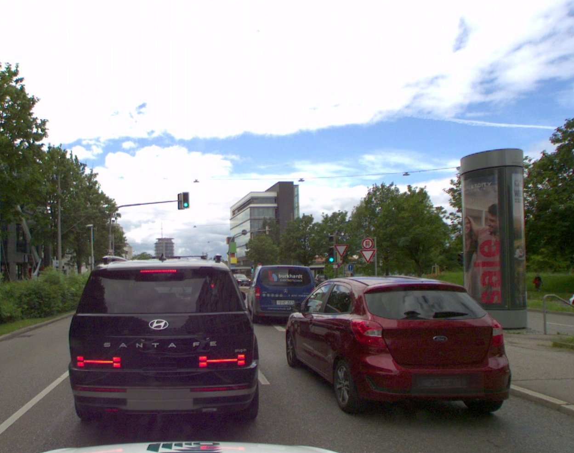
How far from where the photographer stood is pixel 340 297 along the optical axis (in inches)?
241

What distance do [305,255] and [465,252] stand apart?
5419cm

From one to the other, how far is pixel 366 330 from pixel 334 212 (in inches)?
2256

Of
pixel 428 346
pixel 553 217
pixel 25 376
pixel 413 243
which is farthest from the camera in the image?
pixel 413 243

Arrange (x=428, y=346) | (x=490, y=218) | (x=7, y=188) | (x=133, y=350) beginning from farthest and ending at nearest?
(x=7, y=188) > (x=490, y=218) > (x=428, y=346) > (x=133, y=350)

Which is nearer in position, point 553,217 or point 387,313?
point 387,313

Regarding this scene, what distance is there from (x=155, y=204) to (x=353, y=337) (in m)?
23.3

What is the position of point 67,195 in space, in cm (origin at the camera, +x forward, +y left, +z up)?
(3807, 2024, 301)

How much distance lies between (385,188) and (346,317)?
6269 cm

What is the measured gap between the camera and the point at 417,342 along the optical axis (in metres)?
4.71

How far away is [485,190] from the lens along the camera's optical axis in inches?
550

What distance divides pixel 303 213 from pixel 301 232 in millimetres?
3717

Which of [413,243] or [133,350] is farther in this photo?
[413,243]

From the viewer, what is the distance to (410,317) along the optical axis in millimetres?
4828

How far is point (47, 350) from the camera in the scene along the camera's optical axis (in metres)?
8.47

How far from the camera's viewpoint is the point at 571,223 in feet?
130

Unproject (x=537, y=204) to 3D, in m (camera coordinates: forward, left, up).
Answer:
(40.46, -18.34, 1.34)

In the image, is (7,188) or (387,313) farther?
(7,188)

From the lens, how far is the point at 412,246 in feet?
156

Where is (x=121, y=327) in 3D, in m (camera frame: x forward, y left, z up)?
(3.56, 1.42, -0.85)

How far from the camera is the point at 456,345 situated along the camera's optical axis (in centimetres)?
475

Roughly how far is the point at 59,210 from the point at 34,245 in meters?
3.77

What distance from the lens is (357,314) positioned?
4.96 m
